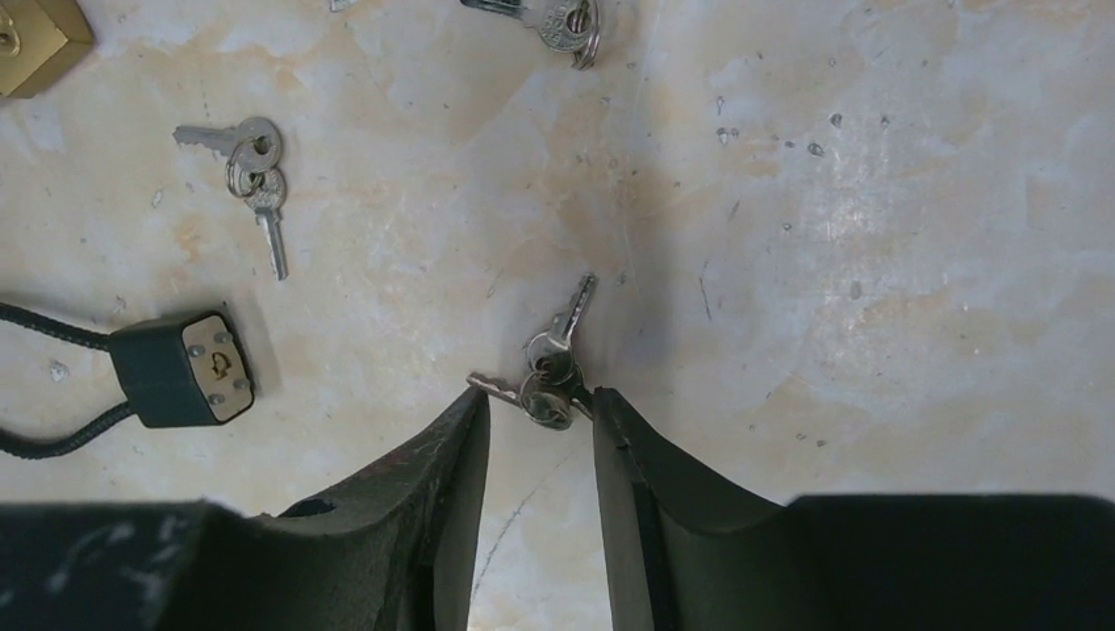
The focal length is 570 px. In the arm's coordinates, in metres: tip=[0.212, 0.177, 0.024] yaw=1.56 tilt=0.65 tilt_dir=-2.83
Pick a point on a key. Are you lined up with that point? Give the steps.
Key: at (264, 200)
Spot straight below the gripper: (551, 384)
Error right in the image: about -0.085 m
Error up in the image: about 0.049 m
Image right, in the arm's axes = (cos(yaw), sin(yaw)) = (cos(1.56), sin(1.56)) = (0.011, 1.000)
Image up, in the arm's axes = (-sin(yaw), cos(yaw)) = (-1.000, 0.011)
Move = error right * image right + error up * image up = -0.085 * (0.011, 1.000) + 0.049 * (-1.000, 0.011) = (-0.050, -0.084) m
Goal = tip + move = (0.212, 0.177) + (-0.050, -0.084) = (0.162, 0.093) m
Distance to move = sqrt((-0.050)^2 + (-0.084)^2) = 0.098 m
Lined up (within 0.02 m)? 0.098 >= 0.02, so no
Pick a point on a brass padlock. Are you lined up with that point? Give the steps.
Brass padlock: at (44, 26)
Spot straight below the gripper: (551, 384)
Error right in the image: about -0.136 m
Error up in the image: about 0.094 m
Image right, in the arm's axes = (cos(yaw), sin(yaw)) = (cos(1.56), sin(1.56)) = (0.011, 1.000)
Image up, in the arm's axes = (-sin(yaw), cos(yaw)) = (-1.000, 0.011)
Move = error right * image right + error up * image up = -0.136 * (0.011, 1.000) + 0.094 * (-1.000, 0.011) = (-0.095, -0.135) m
Goal = tip + move = (0.212, 0.177) + (-0.095, -0.135) = (0.117, 0.042) m
Distance to move = sqrt((-0.095)^2 + (-0.135)^2) = 0.165 m
Lined up (within 0.02 m)? 0.165 >= 0.02, so no
